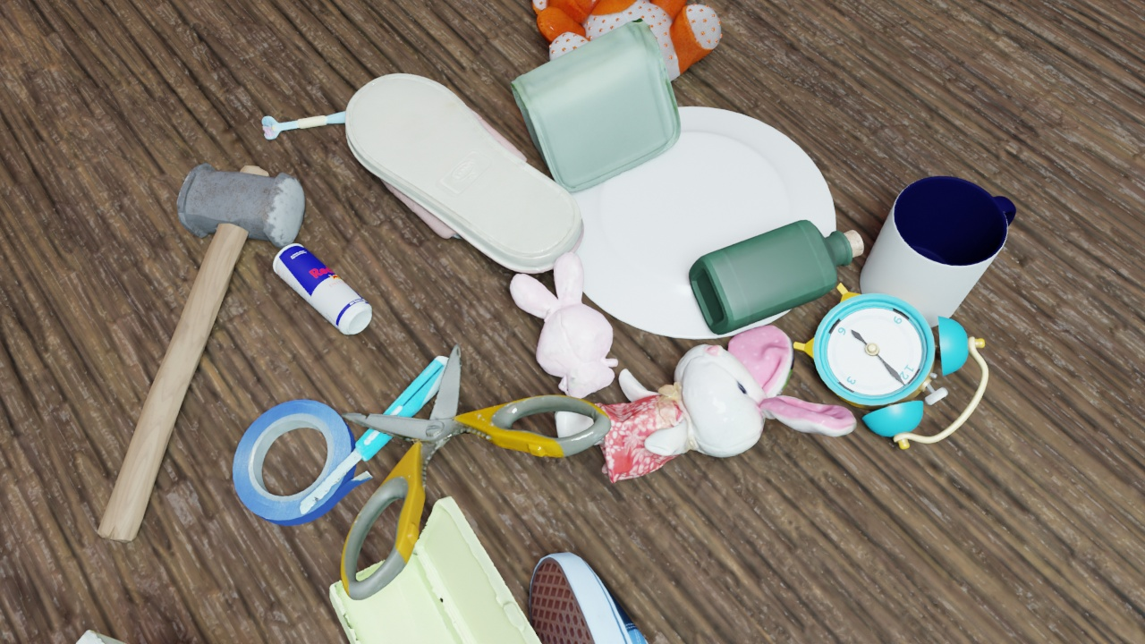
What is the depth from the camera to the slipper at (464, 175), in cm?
71.8
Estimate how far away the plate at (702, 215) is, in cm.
70.8
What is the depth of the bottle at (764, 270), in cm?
63.6
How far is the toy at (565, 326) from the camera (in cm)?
63.9
